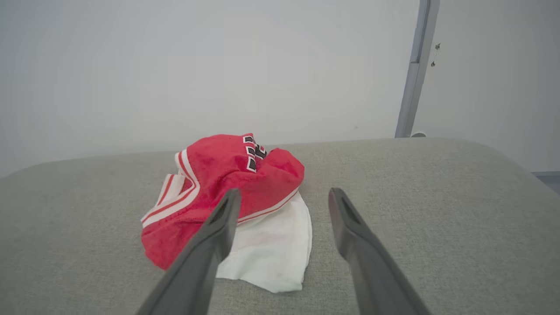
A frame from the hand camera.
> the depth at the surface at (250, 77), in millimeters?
483 millimeters
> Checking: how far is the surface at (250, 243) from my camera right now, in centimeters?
22.4 centimeters
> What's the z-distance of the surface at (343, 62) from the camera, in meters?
0.456 meters
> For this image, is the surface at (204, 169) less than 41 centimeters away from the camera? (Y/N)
Y
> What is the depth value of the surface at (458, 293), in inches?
6.4 inches
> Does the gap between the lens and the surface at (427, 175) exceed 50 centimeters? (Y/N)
N
